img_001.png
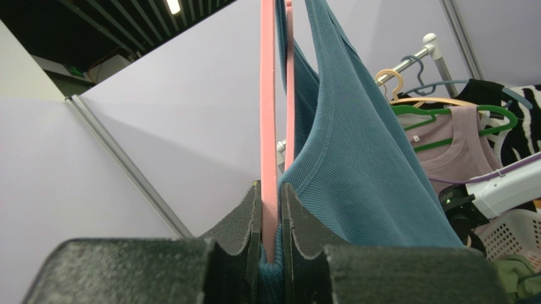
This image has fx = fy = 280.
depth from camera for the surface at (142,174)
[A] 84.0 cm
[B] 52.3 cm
[A]
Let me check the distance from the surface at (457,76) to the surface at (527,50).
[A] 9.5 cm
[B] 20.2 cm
[B]
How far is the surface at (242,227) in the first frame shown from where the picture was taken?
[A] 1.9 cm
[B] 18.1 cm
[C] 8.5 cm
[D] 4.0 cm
[C]
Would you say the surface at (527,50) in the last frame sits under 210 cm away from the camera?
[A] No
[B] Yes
[B]
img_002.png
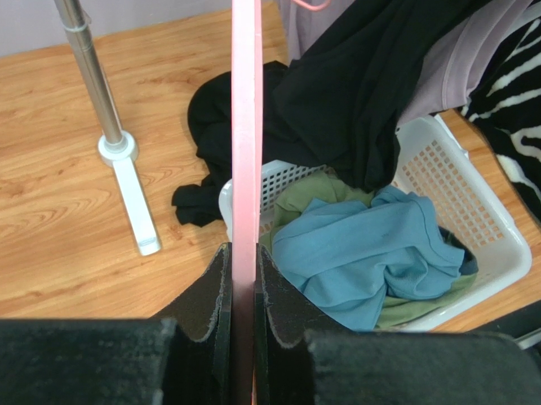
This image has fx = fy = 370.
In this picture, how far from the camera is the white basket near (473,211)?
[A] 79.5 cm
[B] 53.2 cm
[B]
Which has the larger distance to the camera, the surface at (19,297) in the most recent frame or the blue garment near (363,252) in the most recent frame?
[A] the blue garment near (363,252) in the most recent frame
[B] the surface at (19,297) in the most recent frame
[B]
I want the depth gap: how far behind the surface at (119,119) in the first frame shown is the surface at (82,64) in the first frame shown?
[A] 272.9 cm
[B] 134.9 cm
[A]
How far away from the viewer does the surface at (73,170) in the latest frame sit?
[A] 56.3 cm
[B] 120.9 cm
[A]
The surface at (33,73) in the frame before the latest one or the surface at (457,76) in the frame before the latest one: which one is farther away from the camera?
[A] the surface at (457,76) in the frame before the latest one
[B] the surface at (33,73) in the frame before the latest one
[B]
